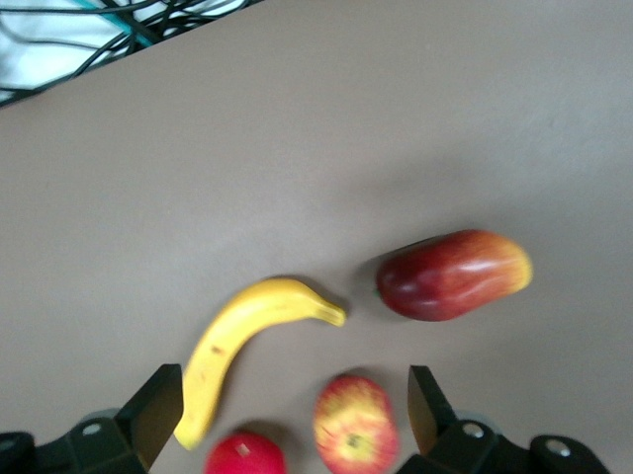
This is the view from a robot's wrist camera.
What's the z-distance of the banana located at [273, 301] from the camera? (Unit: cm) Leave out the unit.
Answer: 31.4
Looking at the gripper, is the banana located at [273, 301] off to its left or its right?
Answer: left
